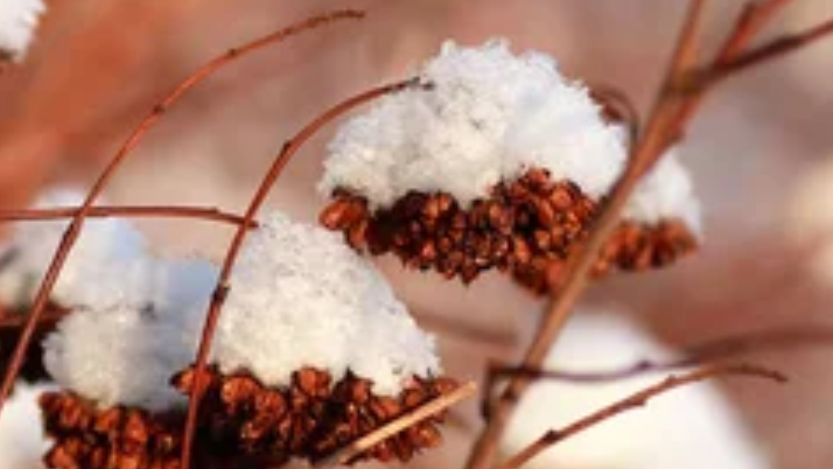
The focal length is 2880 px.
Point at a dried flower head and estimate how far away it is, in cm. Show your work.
Location: (253, 372)
Edges: (40, 407), (421, 330)
Size in pixels = √((421 − 40)² + (407 − 330)²) = 389 px
True size ≈ 4.9 cm
Depth = focal length × true size ÷ size in pixels = 2880 × 4.9 ÷ 389 = 36.3 cm
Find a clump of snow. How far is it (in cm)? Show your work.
Location: (253, 323)
Edges: (47, 348), (400, 306)
Size in pixels = √((400 − 47)² + (348 − 306)²) = 355 px
True size ≈ 4.5 cm
Depth = focal length × true size ÷ size in pixels = 2880 × 4.5 ÷ 355 = 36.5 cm
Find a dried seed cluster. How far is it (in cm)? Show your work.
Location: (232, 428)
Edges: (50, 446), (453, 386)
Size in pixels = √((453 − 50)² + (446 − 386)²) = 407 px
True size ≈ 5.2 cm
Depth = focal length × true size ÷ size in pixels = 2880 × 5.2 ÷ 407 = 36.8 cm
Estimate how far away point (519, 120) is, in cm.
35.1
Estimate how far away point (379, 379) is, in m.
0.356
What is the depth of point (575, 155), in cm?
35.0
